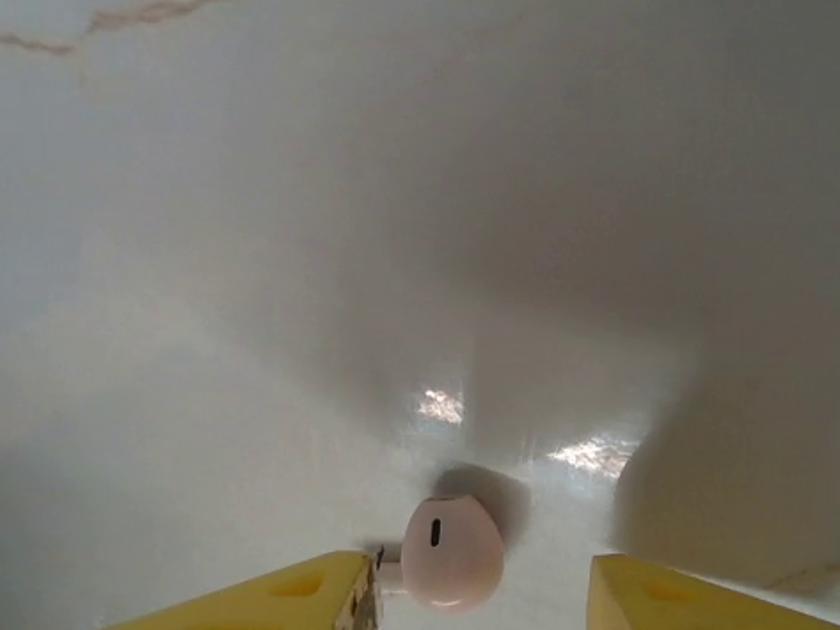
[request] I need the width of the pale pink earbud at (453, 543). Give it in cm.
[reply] around 1.5 centimeters
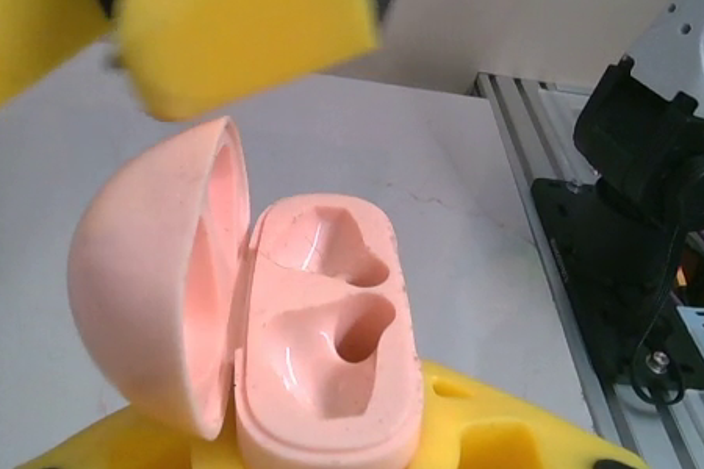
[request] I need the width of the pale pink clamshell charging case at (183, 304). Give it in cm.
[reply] around 4.4 centimeters
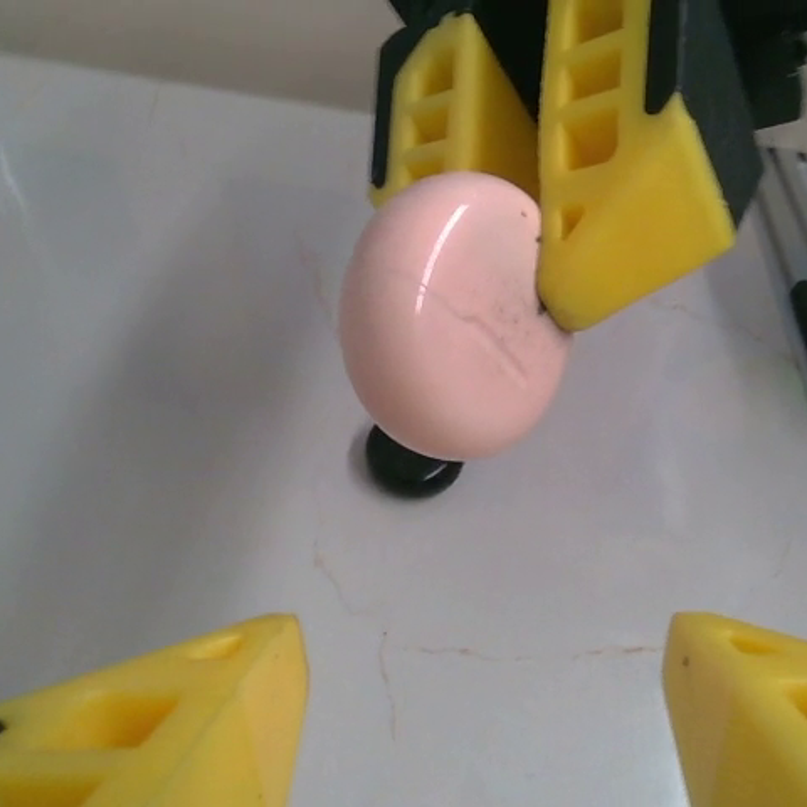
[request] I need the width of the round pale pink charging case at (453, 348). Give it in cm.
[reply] around 3.4 centimeters
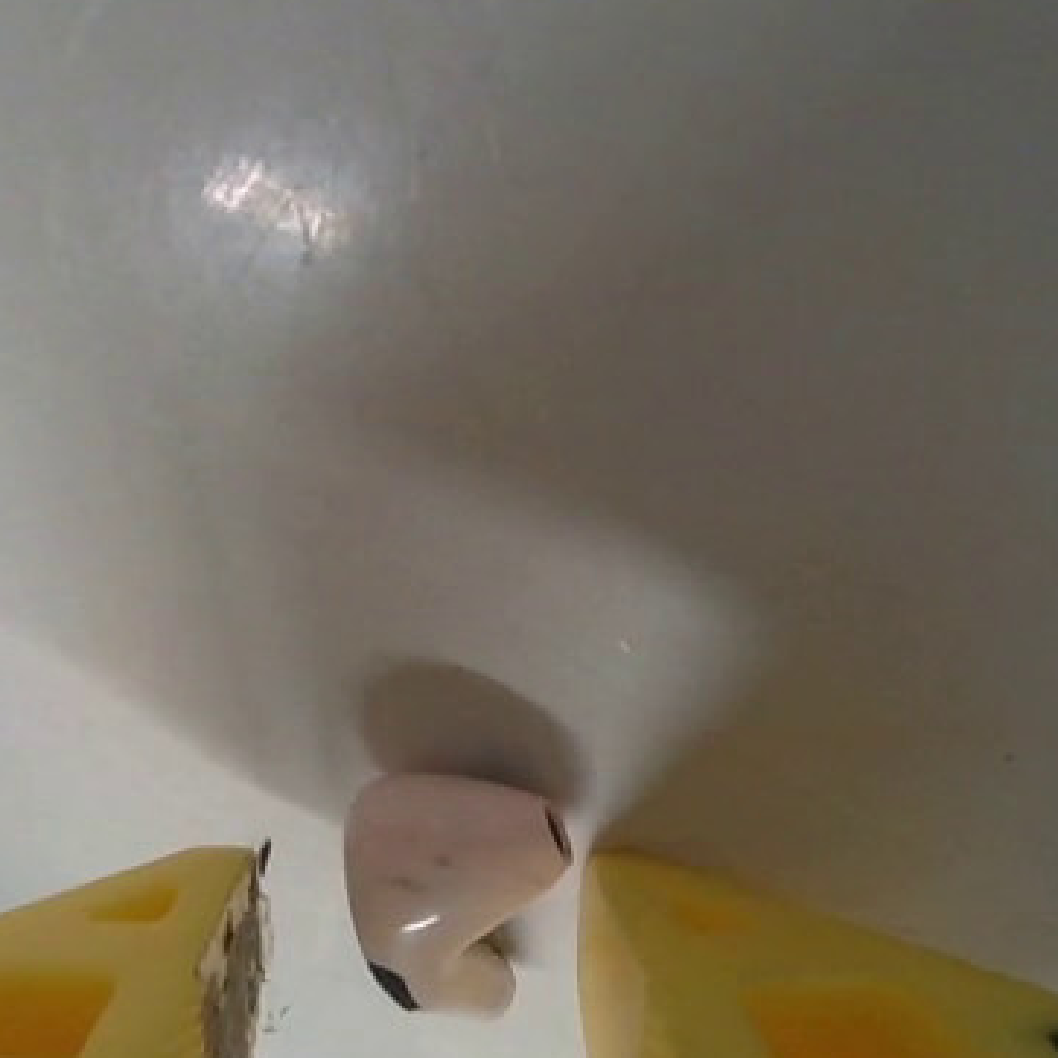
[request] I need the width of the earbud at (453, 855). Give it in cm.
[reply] around 1.3 centimeters
